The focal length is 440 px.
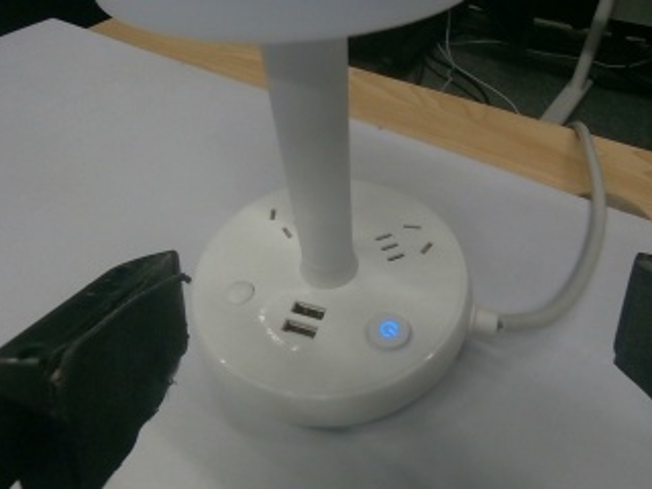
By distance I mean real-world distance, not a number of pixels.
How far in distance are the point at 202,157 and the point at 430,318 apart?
7.70 inches

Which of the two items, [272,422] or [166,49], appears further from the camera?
[166,49]

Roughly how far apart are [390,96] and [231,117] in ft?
0.444

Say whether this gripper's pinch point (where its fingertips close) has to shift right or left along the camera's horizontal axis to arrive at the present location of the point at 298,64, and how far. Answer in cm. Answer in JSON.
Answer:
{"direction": "left", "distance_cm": 2.3}

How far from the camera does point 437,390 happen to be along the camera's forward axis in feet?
0.583

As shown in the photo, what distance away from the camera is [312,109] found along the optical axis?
123 millimetres

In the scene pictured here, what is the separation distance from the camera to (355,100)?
37.0 cm

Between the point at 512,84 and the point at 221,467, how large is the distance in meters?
1.640

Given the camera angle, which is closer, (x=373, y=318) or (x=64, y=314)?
(x=64, y=314)

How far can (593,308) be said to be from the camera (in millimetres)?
197

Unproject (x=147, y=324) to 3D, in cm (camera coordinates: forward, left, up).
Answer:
(7.5, 2.9, -1.3)

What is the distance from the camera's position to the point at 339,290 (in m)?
0.178

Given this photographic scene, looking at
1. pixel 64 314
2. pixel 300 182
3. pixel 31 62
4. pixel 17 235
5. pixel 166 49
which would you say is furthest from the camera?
pixel 166 49

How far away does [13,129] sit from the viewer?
1.097 ft

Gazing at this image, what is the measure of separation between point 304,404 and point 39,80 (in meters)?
0.380

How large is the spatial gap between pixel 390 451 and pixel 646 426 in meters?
0.099

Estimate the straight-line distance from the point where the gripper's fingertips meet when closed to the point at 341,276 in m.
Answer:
0.066

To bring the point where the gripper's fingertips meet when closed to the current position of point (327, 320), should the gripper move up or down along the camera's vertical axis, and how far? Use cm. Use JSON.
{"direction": "down", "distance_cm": 2.3}

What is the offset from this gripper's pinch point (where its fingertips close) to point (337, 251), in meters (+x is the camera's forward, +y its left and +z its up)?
(0.057, 0.012, 0.004)

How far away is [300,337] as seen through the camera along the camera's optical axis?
0.543 ft

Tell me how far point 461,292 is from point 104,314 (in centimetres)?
13.7

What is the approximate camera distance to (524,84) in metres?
1.501

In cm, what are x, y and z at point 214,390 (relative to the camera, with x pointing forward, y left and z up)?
(18.6, 4.6, -6.0)

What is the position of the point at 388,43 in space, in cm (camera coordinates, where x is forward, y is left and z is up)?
(150.6, -21.5, 69.0)

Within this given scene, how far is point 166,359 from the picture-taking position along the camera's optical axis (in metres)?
0.081

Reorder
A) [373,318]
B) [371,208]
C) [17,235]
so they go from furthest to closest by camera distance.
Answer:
[17,235]
[371,208]
[373,318]

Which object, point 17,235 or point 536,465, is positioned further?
point 17,235
